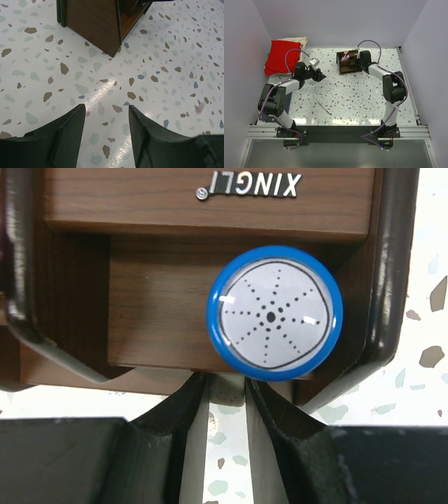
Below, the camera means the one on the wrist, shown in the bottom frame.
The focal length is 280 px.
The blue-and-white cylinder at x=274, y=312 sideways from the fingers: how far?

From here, 1.3 centimeters to the right.

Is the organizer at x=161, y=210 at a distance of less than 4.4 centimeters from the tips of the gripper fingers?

No.

